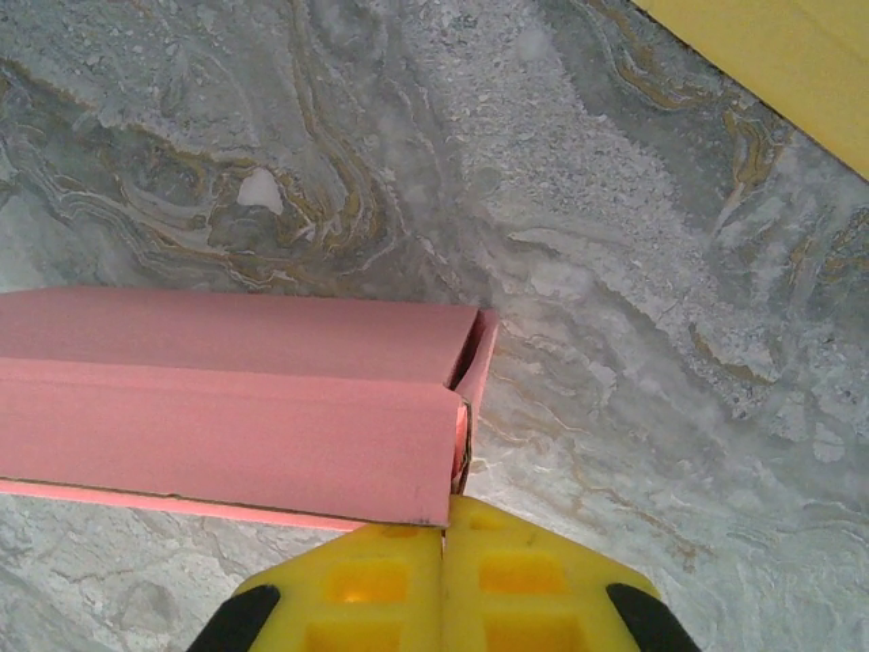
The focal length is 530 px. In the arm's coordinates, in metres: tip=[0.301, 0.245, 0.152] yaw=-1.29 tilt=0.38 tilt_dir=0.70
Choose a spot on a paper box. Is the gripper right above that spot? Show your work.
Paper box: at (291, 410)
Where the gripper would land: (492, 379)
Offset right in the image ≈ -0.025 m
Offset up in the image ≈ 0.021 m (as if seen from straight overhead; perspective puts the point's pixel below the landing spot)
Image right, in the arm's axes = (cos(yaw), sin(yaw)) = (cos(-1.29), sin(-1.29)) = (0.277, -0.961)
Image up, in the arm's axes = (-sin(yaw), cos(yaw)) = (0.961, 0.277)
Move = offset right × image right + offset up × image up = -0.025 × (0.277, -0.961) + 0.021 × (0.961, 0.277) = (0.013, 0.030) m
Goal = tip + move = (0.301, 0.245) + (0.013, 0.030) = (0.314, 0.275) m
Length of the move = √(0.013² + 0.030²) = 0.033 m
Lined up (within 0.02 m)? 0.033 ≥ 0.02, so no
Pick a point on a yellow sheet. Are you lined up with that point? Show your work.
Yellow sheet: at (797, 53)
Where the gripper would land: (492, 379)
Offset right in the image ≈ 0.110 m
Offset up in the image ≈ 0.119 m
Image right, in the arm's axes = (cos(yaw), sin(yaw)) = (cos(-1.29), sin(-1.29)) = (0.277, -0.961)
Image up, in the arm's axes = (-sin(yaw), cos(yaw)) = (0.961, 0.277)
Move = offset right × image right + offset up × image up = 0.110 × (0.277, -0.961) + 0.119 × (0.961, 0.277) = (0.145, -0.073) m
Goal = tip + move = (0.301, 0.245) + (0.145, -0.073) = (0.446, 0.172) m
Length of the move = √(0.145² + (-0.073)²) = 0.162 m
Lined up (within 0.02 m)? 0.162 ≥ 0.02, so no
